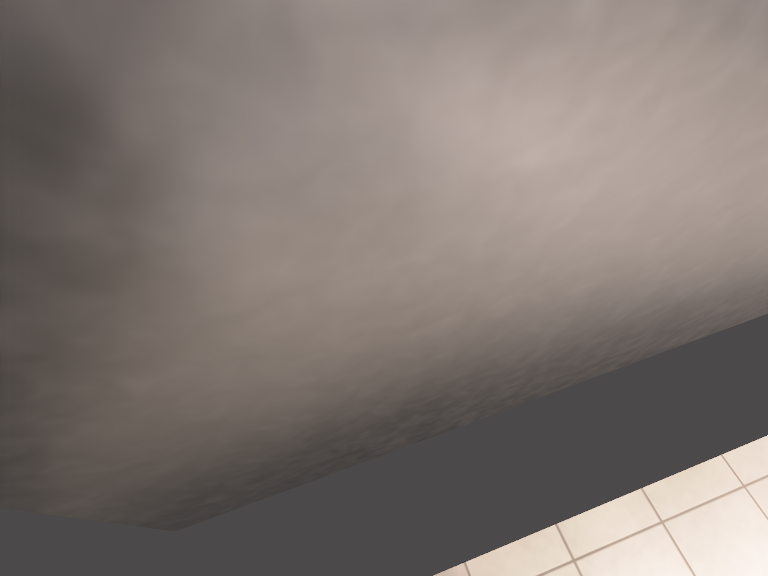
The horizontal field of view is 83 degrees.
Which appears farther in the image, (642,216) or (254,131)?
(642,216)

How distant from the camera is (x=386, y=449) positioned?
54.50 inches

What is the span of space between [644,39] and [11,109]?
0.48m

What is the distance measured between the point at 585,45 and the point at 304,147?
0.25m

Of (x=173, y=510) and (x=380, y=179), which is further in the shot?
(x=173, y=510)

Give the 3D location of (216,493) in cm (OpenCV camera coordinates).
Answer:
(-43.6, 53.4, 113.6)

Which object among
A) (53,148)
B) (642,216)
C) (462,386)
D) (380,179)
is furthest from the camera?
(462,386)

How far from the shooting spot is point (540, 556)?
1.27m

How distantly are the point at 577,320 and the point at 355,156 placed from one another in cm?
75.9

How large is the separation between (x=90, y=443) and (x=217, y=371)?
248 millimetres

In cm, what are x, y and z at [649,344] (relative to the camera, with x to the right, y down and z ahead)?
(86.0, 18.3, 141.4)

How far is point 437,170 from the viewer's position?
16.96 inches

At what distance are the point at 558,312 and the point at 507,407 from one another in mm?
699

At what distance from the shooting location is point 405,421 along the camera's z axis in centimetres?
117.9

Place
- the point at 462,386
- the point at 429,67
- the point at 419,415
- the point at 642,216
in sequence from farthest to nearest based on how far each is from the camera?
the point at 419,415
the point at 462,386
the point at 642,216
the point at 429,67

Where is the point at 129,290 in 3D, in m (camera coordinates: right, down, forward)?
(-0.247, 0.002, 0.424)

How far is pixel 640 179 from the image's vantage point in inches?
22.47

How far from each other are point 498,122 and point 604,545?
137.8 centimetres

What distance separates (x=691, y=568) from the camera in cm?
124.9

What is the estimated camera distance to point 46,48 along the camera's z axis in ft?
0.81

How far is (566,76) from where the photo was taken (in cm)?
38.8

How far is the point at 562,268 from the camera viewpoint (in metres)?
0.71

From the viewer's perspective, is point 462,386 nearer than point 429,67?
No
